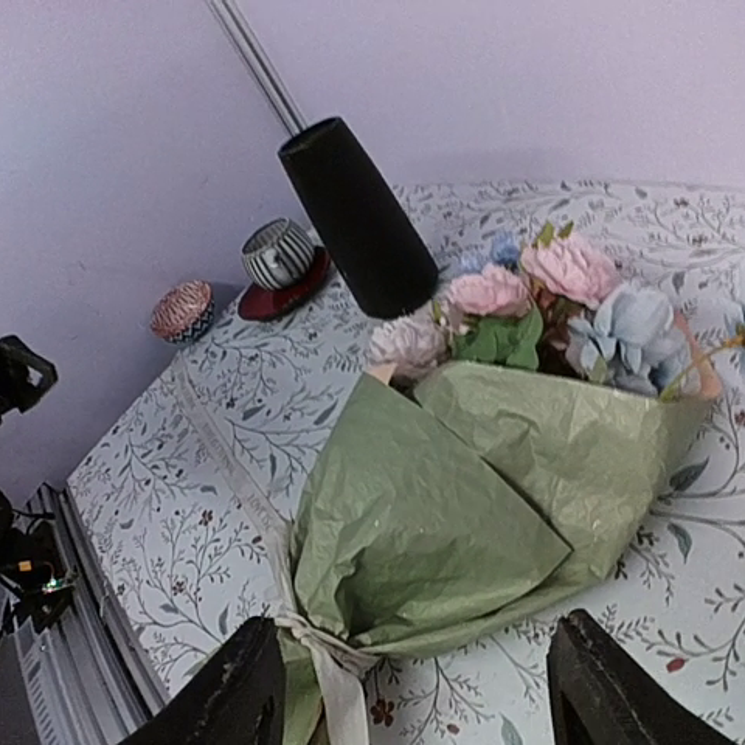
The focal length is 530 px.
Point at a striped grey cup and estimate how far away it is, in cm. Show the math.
Position in the image: (277, 255)
Edges: (252, 280), (303, 230)
Size in the image = √((303 - 252)² + (280 - 230)²) = 71 px
Real size ≈ 9.9 cm
Distance from the camera = focal length · real size / size in the image = 530 · 9.9 / 71 = 73.9 cm
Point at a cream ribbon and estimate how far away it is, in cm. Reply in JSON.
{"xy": [342, 666], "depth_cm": 26.4}
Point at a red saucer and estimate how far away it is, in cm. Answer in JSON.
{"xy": [259, 303], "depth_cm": 72.9}
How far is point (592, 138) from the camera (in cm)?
55.7
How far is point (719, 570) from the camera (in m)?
0.253
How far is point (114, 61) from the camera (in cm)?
63.4
